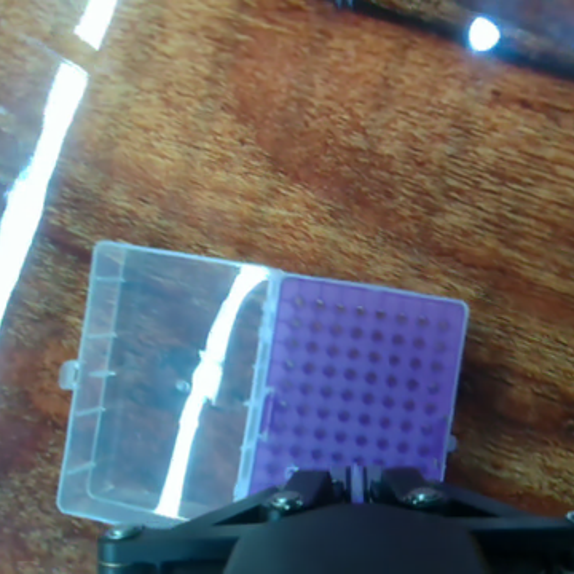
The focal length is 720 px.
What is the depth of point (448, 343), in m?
0.304
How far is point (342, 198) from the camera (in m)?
0.350
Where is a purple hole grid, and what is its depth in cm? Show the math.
Position in the image: (369, 340)
Edge pixels: (266, 382), (451, 410)
Apparent size = sqrt((451 - 266)^2 + (410 - 382)^2) = 187 px
Real size ≈ 7.9 cm
Depth = focal length * real size / apparent size = 720 * 7.9 / 187 = 30.4 cm
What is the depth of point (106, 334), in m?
0.345
